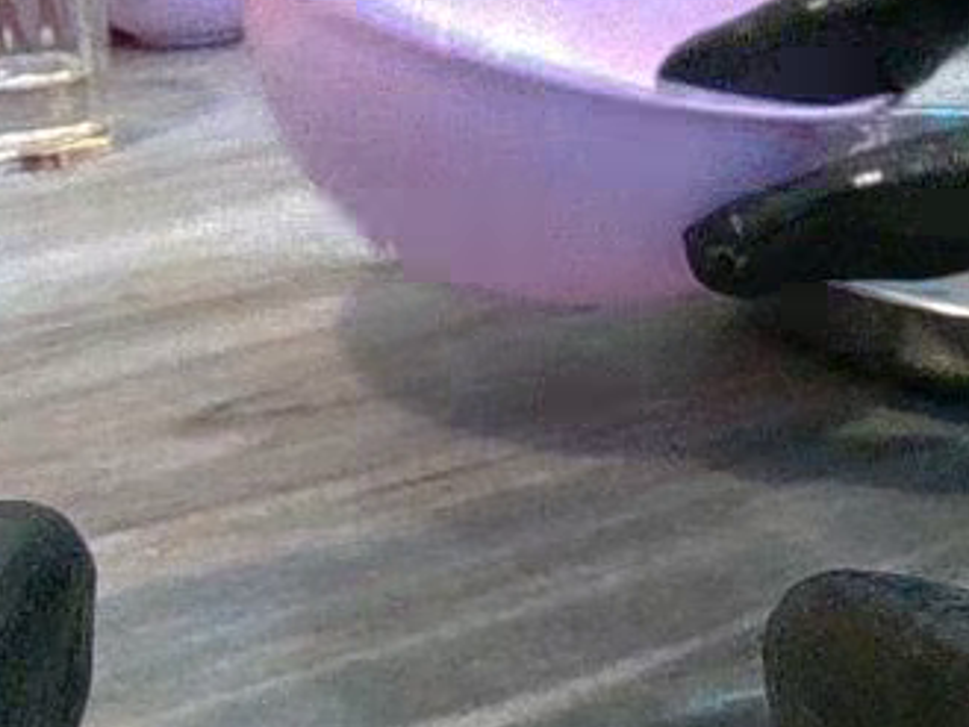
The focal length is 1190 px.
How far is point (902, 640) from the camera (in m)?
0.085
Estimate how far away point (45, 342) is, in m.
0.313
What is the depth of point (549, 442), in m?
0.258
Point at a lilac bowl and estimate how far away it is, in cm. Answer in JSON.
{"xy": [457, 39], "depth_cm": 19.9}
